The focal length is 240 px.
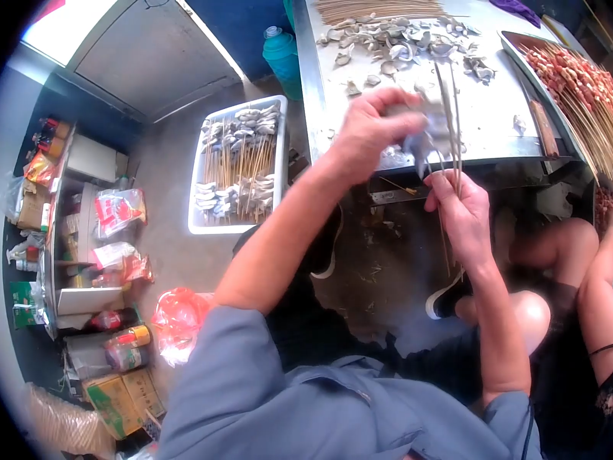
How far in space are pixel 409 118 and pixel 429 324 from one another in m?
0.691

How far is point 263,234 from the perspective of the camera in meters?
0.269

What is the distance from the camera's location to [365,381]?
280mm

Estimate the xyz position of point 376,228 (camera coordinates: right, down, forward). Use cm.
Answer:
(23.6, -0.5, 77.5)

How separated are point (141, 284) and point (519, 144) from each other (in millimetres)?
1517

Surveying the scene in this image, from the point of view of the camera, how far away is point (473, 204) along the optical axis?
211 mm

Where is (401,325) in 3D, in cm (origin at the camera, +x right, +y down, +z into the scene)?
(31.5, 32.2, 69.6)

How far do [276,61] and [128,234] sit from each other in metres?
1.146

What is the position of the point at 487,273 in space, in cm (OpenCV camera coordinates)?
(20.1, 4.8, 20.2)

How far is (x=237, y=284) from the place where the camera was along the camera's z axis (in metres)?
0.271

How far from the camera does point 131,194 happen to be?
1.039 metres

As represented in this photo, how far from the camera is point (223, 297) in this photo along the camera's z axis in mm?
277

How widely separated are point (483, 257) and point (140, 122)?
1652 mm

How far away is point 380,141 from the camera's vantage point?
0.207 meters

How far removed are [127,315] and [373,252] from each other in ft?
4.348

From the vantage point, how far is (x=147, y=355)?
3.227ft

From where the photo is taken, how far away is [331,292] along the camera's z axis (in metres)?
0.793
